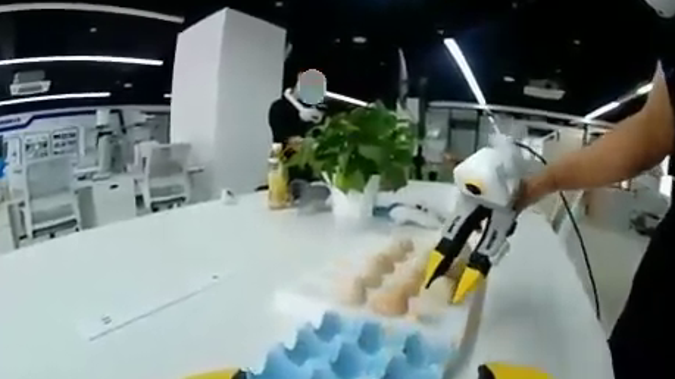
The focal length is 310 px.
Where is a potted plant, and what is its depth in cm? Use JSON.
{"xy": [362, 150], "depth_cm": 78.5}
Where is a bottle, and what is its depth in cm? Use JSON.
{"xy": [277, 169], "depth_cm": 97.6}
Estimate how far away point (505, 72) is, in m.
4.407
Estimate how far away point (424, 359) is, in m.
0.274
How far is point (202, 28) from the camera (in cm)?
278.3
